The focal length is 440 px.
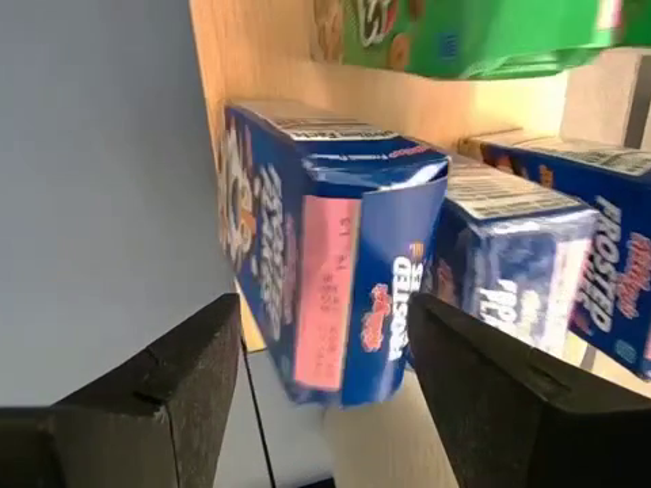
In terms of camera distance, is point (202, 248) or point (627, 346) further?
point (202, 248)

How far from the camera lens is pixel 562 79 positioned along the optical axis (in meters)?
0.253

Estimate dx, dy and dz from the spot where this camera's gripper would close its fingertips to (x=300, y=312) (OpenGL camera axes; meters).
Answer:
(-0.009, 0.000, -0.006)

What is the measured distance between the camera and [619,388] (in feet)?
0.215

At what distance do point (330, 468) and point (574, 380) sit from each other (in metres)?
0.357

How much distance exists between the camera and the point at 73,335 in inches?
10.43

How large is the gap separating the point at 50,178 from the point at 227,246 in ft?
0.371

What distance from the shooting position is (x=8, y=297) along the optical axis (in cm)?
24.4

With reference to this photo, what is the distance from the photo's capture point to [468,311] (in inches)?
5.27

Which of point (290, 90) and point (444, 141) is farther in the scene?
point (444, 141)

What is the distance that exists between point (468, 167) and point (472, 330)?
0.331ft

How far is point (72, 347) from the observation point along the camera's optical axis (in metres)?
0.268

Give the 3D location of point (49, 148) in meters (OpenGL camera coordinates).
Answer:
(-0.147, 0.051, -0.222)

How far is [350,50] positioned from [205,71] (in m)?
0.072

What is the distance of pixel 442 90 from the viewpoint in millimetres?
233

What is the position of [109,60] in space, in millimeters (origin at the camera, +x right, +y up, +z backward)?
(-111, 94, -216)

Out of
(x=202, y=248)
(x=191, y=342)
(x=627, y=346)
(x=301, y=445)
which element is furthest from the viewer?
(x=301, y=445)

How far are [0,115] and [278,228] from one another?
0.600 feet

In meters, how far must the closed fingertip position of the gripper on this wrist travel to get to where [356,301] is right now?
0.008

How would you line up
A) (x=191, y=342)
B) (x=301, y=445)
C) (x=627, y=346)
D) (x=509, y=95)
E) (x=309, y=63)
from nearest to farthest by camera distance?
1. (x=191, y=342)
2. (x=627, y=346)
3. (x=309, y=63)
4. (x=509, y=95)
5. (x=301, y=445)

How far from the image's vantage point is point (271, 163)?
131 millimetres

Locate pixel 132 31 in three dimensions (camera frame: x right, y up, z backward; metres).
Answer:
(-0.098, 0.108, -0.214)

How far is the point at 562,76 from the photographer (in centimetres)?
25.3

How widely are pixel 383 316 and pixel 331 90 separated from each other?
136 millimetres

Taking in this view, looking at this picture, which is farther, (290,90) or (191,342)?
(290,90)

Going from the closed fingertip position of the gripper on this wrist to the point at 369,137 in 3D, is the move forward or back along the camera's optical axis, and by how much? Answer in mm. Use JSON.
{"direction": "forward", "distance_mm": 20}

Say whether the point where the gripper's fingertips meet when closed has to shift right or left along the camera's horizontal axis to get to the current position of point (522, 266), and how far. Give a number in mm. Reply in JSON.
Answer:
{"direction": "right", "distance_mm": 55}
